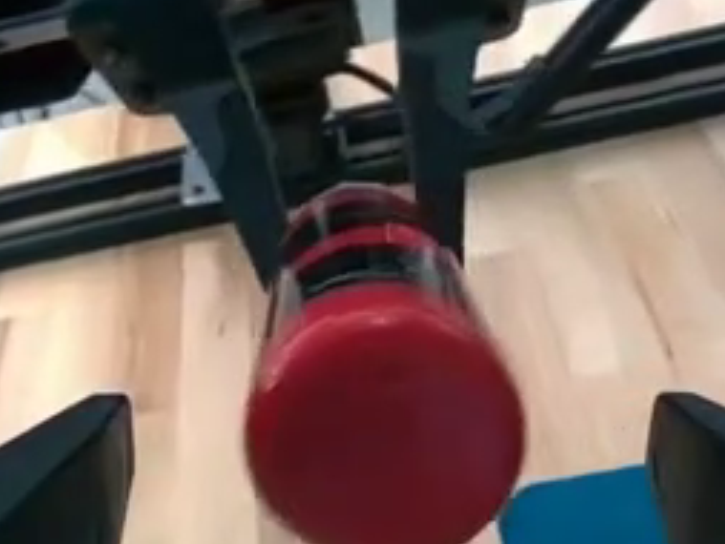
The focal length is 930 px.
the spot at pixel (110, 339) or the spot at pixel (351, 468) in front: the spot at pixel (351, 468)
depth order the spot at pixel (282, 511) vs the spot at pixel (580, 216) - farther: the spot at pixel (580, 216)
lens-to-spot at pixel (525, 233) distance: 23 inches
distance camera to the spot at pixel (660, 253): 22 inches
